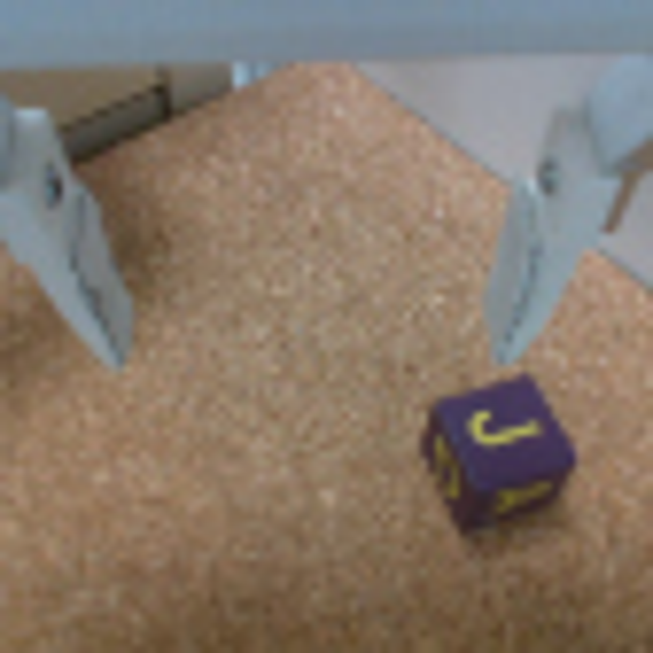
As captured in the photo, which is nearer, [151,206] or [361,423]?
[361,423]

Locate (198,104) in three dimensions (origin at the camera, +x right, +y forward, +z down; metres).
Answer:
(-0.069, 0.414, -0.113)

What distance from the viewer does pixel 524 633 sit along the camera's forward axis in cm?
25.6

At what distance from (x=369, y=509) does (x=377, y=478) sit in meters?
0.01

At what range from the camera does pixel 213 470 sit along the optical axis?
285 mm

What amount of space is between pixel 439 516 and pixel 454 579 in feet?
0.07

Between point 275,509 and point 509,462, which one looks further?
point 275,509

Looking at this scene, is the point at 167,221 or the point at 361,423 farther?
the point at 167,221

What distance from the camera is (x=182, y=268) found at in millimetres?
339

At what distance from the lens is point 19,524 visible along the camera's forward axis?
27.1 cm

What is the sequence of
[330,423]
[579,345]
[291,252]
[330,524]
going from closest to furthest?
[330,524], [330,423], [579,345], [291,252]

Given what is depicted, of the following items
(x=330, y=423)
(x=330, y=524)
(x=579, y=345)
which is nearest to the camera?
(x=330, y=524)

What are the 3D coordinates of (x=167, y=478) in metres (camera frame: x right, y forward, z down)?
(-0.058, 0.283, 0.052)

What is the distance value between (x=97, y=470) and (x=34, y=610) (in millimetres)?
49

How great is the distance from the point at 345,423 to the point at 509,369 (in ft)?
0.22

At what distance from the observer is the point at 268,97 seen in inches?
15.91

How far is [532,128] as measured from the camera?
395 mm

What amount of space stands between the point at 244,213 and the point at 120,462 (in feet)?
0.41

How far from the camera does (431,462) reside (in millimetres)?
282

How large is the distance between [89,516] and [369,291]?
0.453 ft

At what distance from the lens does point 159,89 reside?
40.2 centimetres

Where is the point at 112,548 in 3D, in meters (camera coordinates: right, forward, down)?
(-0.072, 0.267, 0.072)

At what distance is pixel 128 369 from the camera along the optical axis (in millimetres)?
308
